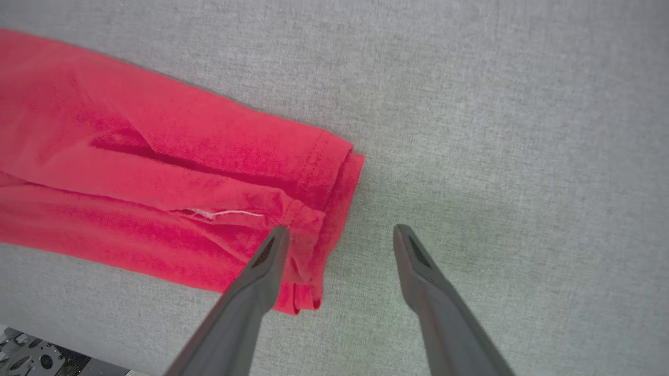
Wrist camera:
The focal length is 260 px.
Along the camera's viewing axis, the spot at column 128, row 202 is 14.2 centimetres out.
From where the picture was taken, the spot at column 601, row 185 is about 14.0 centimetres away.
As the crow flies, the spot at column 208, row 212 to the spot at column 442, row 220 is 12.7 centimetres.
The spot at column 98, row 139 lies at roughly 14.0 centimetres from the camera.
